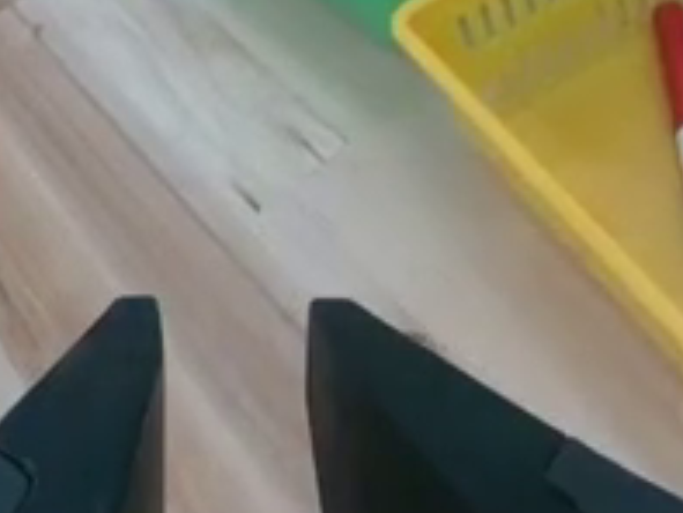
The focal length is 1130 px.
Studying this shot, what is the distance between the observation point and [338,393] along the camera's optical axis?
95 millimetres

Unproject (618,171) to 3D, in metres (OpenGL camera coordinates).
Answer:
(0.078, 0.025, -0.344)

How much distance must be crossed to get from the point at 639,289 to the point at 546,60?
0.367ft

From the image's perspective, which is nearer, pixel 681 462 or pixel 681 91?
pixel 681 462

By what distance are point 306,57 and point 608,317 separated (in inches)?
5.43

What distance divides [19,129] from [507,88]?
178mm

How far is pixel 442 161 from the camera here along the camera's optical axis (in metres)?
0.361

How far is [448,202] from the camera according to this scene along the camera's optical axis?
35.3 centimetres

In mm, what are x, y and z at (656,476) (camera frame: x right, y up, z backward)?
(75, -53, -301)

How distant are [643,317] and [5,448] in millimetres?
250

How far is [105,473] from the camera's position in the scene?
70 mm

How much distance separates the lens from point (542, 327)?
0.326 m

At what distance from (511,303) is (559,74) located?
7.7cm

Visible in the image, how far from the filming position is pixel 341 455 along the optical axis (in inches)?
3.75

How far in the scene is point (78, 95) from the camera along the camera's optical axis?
410 mm

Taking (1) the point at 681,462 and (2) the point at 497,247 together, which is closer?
(1) the point at 681,462

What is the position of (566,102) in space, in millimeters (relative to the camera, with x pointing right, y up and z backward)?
(67, 48, -359)

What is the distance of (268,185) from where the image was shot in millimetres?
370

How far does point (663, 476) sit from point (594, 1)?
138 mm

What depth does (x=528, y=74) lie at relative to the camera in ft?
1.160

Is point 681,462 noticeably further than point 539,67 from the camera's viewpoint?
No
